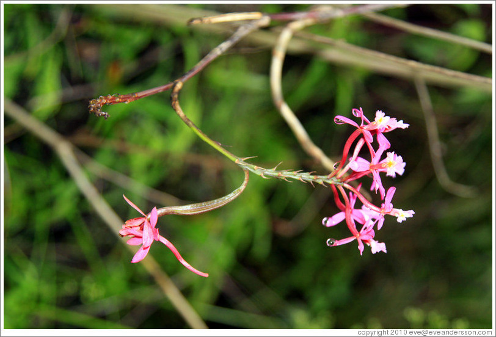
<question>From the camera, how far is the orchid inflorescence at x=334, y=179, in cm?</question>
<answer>15.2 centimeters.</answer>
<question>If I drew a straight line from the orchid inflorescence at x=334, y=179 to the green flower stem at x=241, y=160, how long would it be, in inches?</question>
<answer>1.2 inches.</answer>
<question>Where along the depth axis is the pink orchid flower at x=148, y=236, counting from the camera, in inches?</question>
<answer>6.0 inches.</answer>
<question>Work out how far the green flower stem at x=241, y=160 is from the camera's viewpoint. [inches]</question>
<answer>5.9 inches.</answer>
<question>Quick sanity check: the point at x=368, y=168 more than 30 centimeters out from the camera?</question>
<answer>No.</answer>
